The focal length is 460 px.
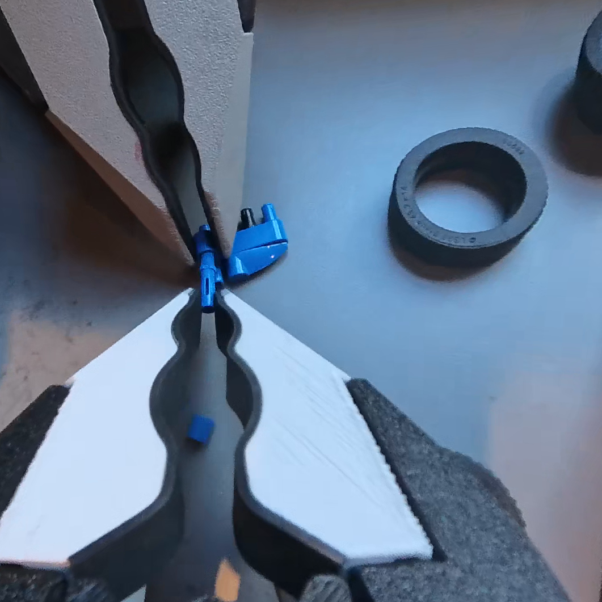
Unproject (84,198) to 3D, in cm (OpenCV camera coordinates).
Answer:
(-9.4, -4.3, 18.5)

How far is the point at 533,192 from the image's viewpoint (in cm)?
15.4

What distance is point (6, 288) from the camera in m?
0.173

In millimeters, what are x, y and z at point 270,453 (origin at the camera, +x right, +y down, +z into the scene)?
(-6, 27, 78)

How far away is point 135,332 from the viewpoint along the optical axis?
10.6 centimetres

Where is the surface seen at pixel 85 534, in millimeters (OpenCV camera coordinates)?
(-31, 34, 58)

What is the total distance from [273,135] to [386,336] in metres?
0.091

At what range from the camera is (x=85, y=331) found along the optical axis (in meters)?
0.164

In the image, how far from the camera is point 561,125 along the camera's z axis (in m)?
0.178

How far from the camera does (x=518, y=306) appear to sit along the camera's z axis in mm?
157

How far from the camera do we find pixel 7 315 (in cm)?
16.9

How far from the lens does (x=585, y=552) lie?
0.132m

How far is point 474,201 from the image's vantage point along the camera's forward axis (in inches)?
6.69
